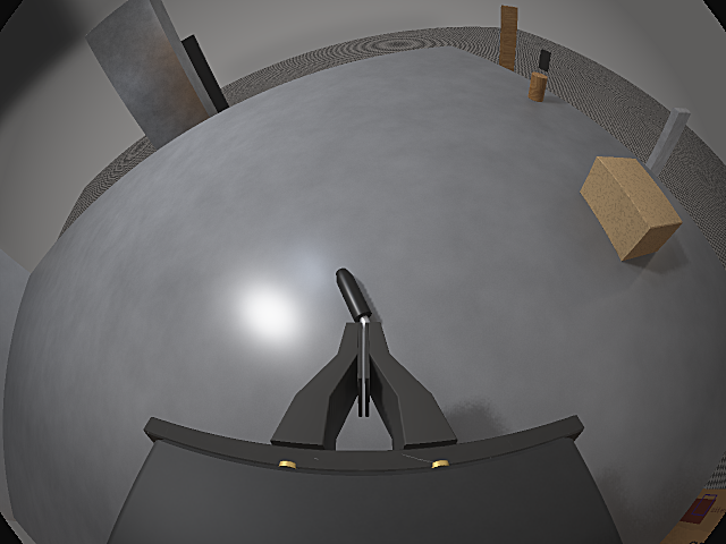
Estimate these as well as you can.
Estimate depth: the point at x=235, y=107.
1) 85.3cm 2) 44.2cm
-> 2
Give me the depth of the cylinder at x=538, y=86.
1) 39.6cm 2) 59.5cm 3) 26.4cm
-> 3
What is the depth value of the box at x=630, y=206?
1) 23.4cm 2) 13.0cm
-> 2
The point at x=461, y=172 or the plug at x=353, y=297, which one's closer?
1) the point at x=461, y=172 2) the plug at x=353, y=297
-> 2
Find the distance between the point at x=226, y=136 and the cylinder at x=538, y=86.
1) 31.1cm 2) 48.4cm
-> 2
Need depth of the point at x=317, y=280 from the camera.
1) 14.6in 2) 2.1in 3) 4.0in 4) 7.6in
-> 4
